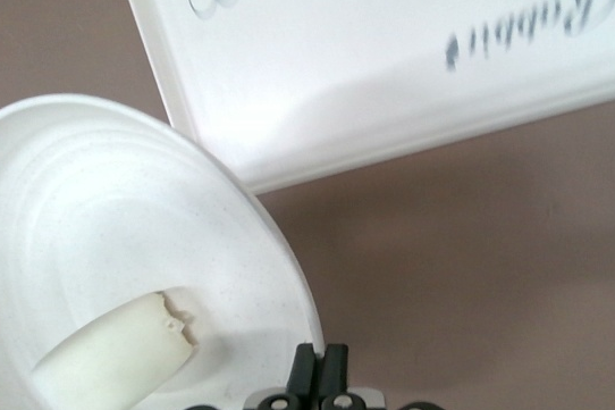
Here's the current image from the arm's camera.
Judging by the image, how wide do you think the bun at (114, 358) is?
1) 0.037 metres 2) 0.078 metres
1) 0.037 metres
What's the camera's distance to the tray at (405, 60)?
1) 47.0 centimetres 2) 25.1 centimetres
2) 25.1 centimetres
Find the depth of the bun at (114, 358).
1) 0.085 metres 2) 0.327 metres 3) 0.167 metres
3) 0.167 metres
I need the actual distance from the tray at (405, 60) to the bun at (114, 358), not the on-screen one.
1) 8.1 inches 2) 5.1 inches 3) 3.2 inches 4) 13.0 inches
1) 8.1 inches
